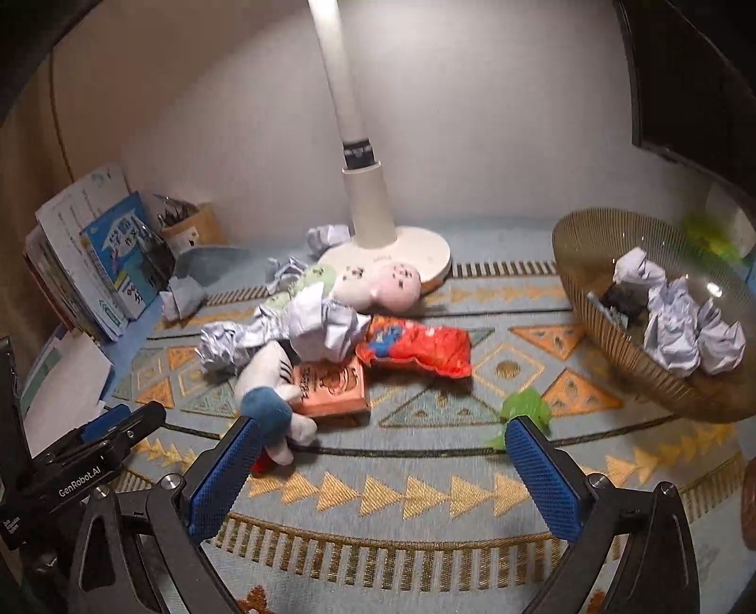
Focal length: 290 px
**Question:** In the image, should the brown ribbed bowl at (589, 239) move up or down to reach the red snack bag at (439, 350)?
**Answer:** Down.

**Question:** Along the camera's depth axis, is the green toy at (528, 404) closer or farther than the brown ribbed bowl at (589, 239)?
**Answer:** Closer.

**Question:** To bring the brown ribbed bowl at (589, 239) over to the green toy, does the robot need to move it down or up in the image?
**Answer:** Down.

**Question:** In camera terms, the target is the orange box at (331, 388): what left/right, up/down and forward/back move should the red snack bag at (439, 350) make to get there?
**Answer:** 3.0 inches to the left, 1.1 inches down, 0.2 inches back.

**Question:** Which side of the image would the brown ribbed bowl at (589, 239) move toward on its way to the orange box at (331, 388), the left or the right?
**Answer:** Left.

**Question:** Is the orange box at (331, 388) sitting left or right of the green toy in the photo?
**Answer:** Left.

